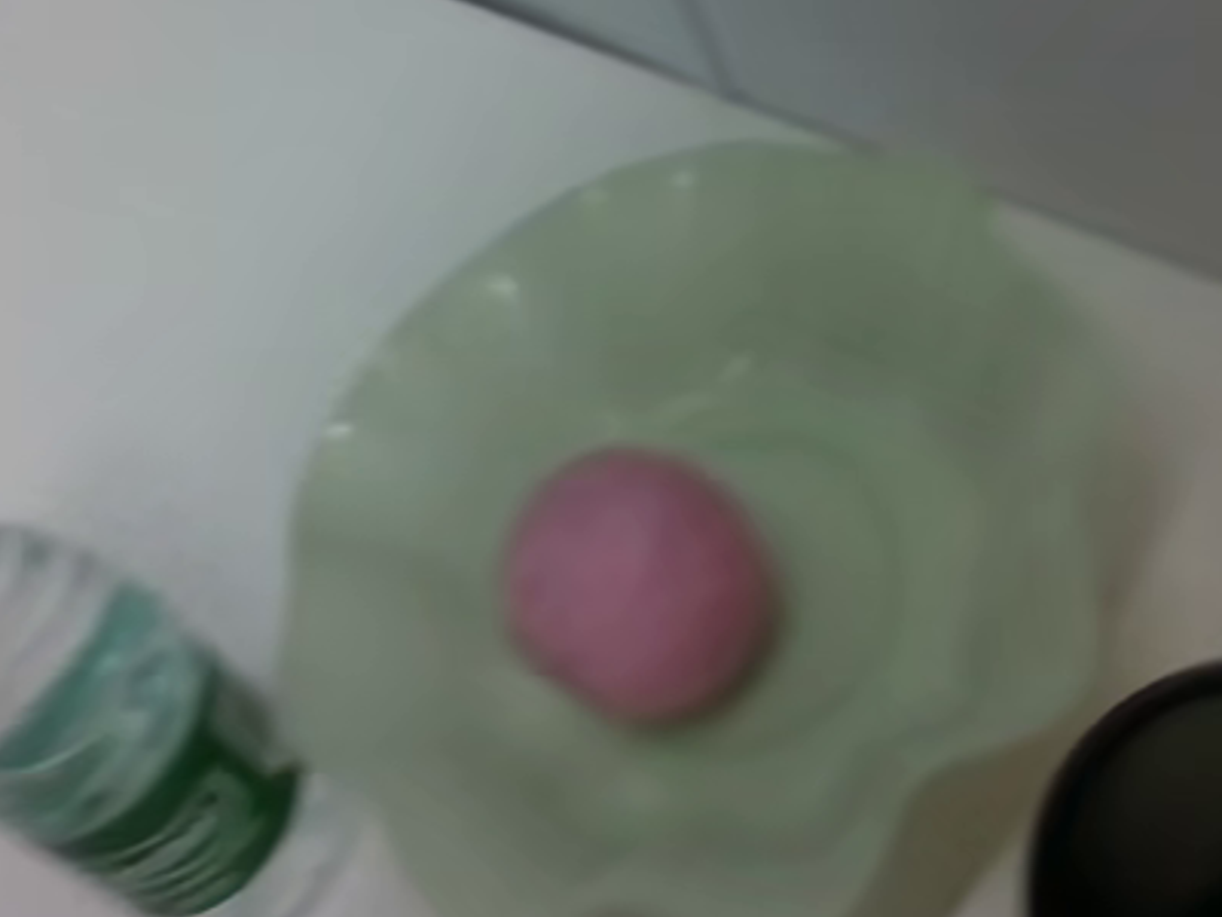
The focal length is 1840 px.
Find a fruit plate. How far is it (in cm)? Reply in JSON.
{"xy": [801, 319], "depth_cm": 51.3}
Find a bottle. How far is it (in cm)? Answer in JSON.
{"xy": [47, 692], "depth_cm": 40.1}
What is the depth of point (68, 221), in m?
0.697
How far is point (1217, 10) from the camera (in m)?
0.400
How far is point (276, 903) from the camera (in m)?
0.471
